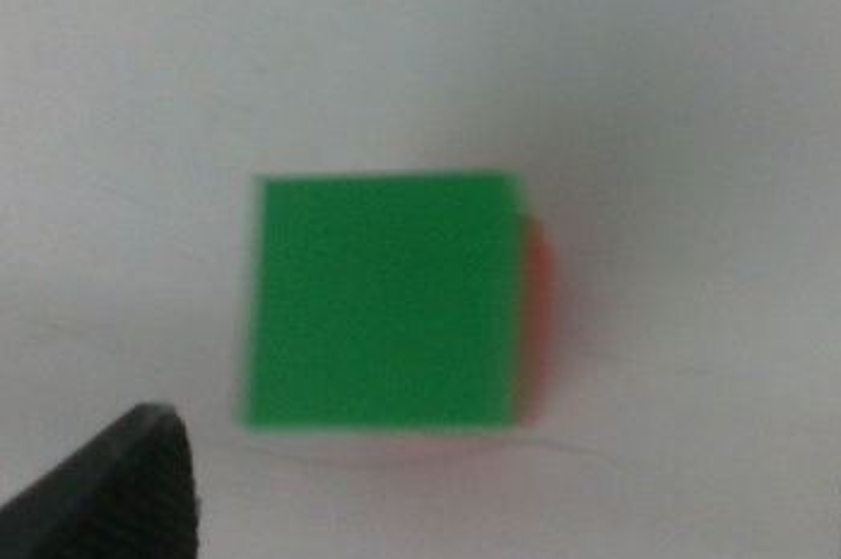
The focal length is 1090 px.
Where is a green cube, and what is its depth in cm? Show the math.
Pixel: (384, 331)
Edges: (256, 301), (519, 301)
Size in the image = 519 − 256 = 263 px
Physical size ≈ 5.0 cm
Depth = focal length × physical size ÷ size in the image = 1090 × 5.0 ÷ 263 = 20.7 cm
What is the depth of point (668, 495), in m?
0.287
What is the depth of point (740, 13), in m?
0.315
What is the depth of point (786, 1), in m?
0.314
